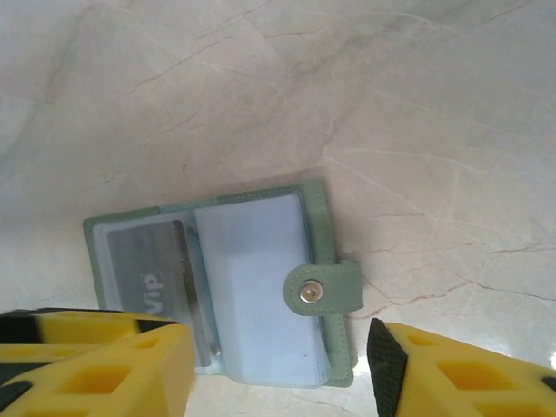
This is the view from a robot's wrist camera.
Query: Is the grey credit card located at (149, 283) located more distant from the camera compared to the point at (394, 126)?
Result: yes
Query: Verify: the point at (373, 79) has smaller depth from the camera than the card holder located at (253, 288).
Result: yes
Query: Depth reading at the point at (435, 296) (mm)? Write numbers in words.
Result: one hundred sixty-five millimetres
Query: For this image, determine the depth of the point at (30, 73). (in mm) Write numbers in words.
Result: two hundred thirty-five millimetres
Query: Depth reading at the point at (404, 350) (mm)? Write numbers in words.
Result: seventy-two millimetres
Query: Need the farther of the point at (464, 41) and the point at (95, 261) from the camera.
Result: the point at (95, 261)
